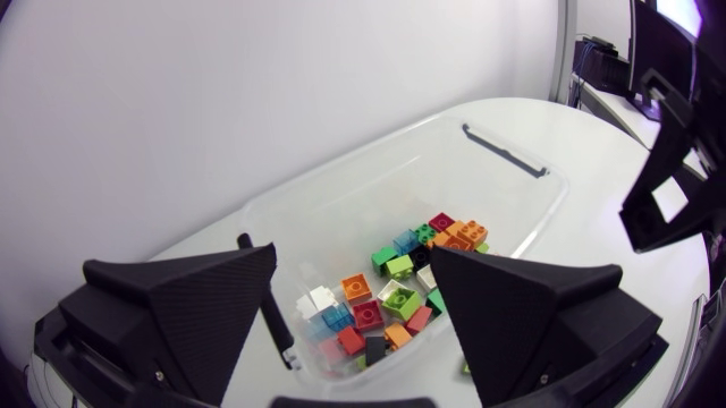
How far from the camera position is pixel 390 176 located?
0.299 meters

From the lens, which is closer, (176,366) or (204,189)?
(176,366)

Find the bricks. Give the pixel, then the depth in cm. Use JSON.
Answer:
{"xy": [390, 296], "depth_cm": 28.3}

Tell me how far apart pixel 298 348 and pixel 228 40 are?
0.434 metres

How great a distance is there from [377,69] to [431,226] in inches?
14.17

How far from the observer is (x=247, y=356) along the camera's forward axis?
26.8 centimetres

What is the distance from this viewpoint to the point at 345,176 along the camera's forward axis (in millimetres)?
268

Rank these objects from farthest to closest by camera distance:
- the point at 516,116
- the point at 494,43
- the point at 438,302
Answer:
the point at 494,43
the point at 516,116
the point at 438,302

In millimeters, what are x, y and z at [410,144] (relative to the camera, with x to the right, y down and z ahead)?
(68, -48, 295)

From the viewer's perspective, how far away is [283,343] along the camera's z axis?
4.93 inches

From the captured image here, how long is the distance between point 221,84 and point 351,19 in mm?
275

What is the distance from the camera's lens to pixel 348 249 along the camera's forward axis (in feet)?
1.043

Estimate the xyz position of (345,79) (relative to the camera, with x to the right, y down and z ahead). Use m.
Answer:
(-0.014, -0.217, 0.501)

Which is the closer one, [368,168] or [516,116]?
[368,168]

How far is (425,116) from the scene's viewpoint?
2.234 ft

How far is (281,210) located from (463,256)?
0.195m

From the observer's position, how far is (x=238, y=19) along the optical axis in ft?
1.082

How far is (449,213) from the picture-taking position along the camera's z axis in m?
0.371
